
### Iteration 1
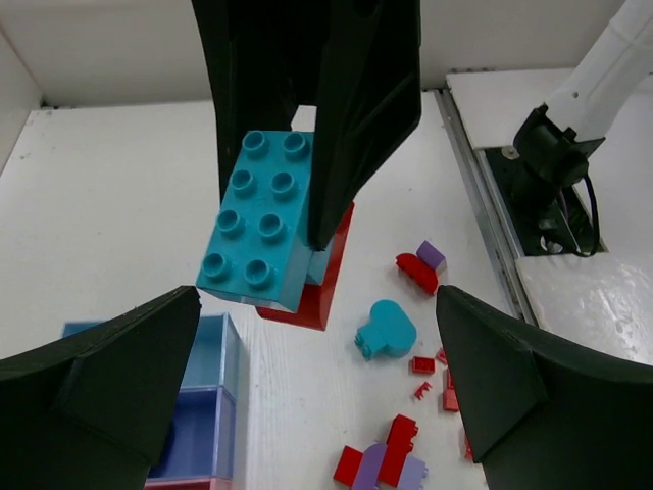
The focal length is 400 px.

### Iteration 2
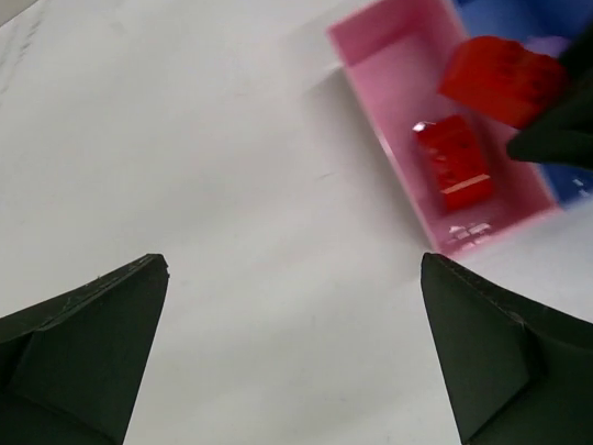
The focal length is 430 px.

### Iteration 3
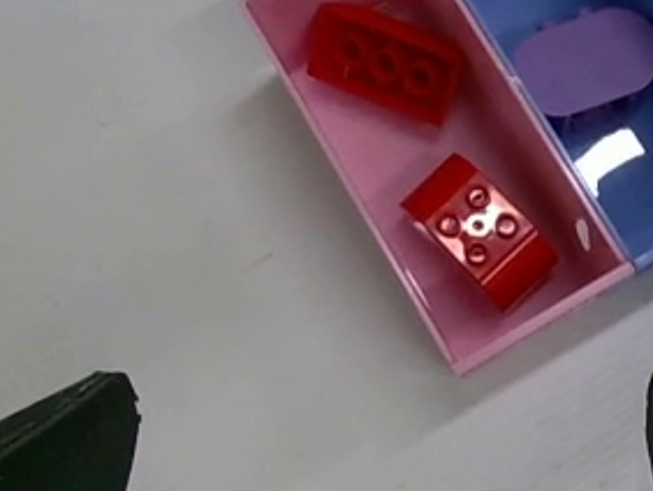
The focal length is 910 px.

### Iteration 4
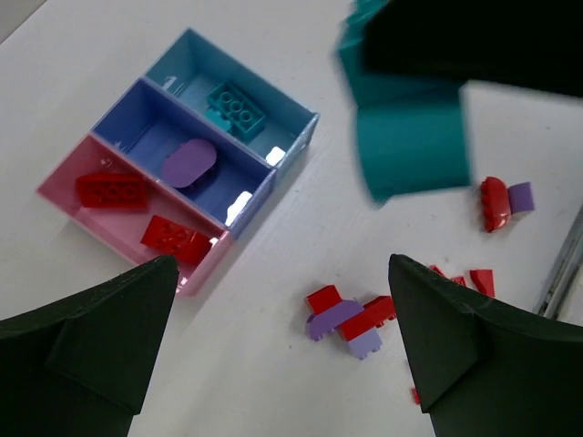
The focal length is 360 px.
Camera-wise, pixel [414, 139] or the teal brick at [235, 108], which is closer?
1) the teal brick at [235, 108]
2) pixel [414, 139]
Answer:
2) pixel [414, 139]
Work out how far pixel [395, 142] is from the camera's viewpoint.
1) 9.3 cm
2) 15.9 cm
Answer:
1) 9.3 cm
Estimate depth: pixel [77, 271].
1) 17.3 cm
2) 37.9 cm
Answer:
2) 37.9 cm
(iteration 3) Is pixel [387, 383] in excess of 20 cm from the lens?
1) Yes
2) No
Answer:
1) Yes
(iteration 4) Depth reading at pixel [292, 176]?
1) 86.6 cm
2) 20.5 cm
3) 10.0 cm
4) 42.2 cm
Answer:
4) 42.2 cm
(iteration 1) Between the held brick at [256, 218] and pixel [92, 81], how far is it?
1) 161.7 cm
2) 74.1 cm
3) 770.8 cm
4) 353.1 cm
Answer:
2) 74.1 cm
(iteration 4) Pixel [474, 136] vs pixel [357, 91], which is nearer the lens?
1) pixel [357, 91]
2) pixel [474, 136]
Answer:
1) pixel [357, 91]
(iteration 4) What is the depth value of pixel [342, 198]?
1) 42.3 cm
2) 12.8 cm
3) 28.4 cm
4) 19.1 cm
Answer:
1) 42.3 cm
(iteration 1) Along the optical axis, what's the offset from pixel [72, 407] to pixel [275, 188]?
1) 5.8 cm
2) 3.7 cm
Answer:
1) 5.8 cm
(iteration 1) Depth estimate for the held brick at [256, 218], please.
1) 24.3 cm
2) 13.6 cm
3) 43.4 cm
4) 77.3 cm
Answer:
2) 13.6 cm
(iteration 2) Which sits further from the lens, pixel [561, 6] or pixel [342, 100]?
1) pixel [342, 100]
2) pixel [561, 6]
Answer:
1) pixel [342, 100]
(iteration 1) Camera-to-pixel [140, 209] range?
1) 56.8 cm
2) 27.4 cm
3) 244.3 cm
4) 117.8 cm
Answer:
1) 56.8 cm
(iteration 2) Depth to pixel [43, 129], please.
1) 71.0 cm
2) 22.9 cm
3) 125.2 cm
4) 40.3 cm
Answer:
4) 40.3 cm
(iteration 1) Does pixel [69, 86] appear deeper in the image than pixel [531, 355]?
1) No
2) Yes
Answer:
2) Yes
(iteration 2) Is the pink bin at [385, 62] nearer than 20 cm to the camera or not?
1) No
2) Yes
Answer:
1) No
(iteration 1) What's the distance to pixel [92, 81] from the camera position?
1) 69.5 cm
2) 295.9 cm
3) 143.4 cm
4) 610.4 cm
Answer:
1) 69.5 cm
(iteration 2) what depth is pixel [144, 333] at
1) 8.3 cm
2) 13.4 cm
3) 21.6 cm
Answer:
2) 13.4 cm
